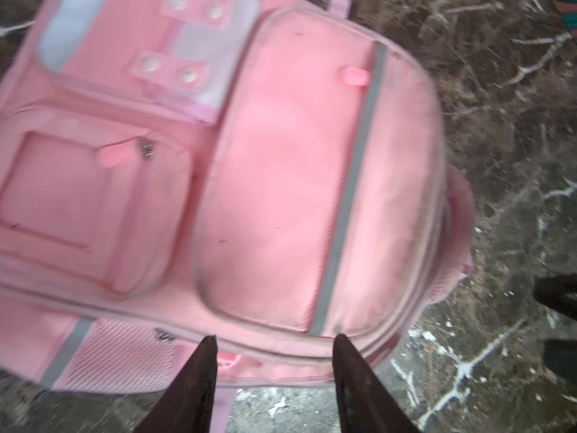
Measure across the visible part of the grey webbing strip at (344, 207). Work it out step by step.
Actual size ≈ 21.0 cm
Edges: (315, 336), (383, 43)
Size in the image = sqrt((383 - 315)^2 + (336 - 43)^2) = 301 px
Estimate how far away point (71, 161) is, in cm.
18.7
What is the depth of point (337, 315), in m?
0.159
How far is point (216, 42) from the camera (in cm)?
19.4
